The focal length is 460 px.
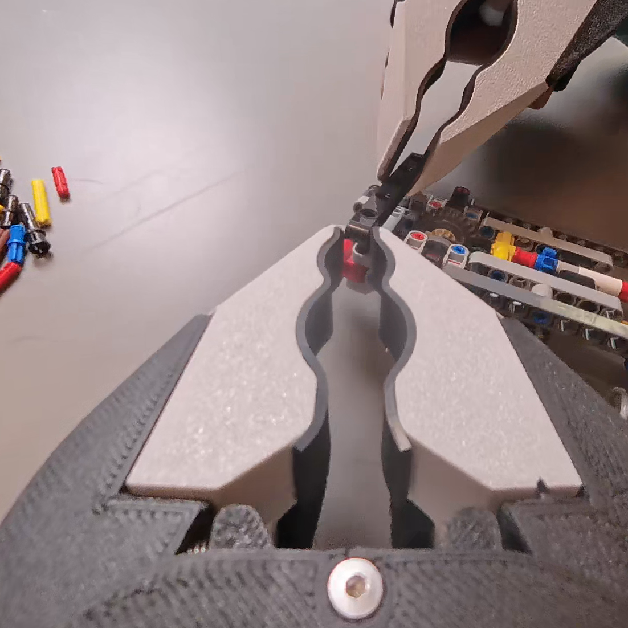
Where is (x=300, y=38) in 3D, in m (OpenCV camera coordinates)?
(-0.007, -0.179, 0.281)

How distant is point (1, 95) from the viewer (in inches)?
9.00

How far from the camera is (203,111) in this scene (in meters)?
0.241

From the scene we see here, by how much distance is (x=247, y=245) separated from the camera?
20.8 cm

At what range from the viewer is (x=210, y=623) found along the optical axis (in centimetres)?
5.2

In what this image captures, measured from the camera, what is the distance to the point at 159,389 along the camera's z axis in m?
0.084

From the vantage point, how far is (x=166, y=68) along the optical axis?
25.2 centimetres

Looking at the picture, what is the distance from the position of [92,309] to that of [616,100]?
357 mm

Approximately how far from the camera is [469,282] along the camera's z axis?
15.1cm

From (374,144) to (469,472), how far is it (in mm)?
216

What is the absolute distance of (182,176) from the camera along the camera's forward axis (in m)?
0.220

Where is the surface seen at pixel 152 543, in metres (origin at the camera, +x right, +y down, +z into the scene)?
(-0.020, 0.028, 0.063)

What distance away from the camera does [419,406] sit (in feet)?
0.251

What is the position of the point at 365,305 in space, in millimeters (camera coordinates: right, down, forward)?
(24, -6, 201)
